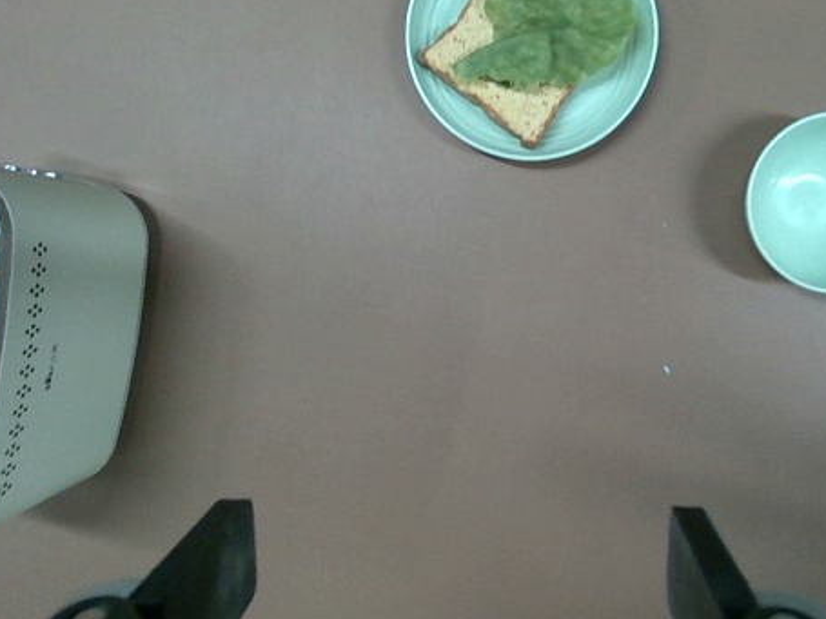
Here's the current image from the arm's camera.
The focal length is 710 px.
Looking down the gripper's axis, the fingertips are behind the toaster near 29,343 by 28.6 cm.
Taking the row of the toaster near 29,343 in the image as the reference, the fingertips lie below it.
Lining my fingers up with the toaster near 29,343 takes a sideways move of 29.8 cm to the left.
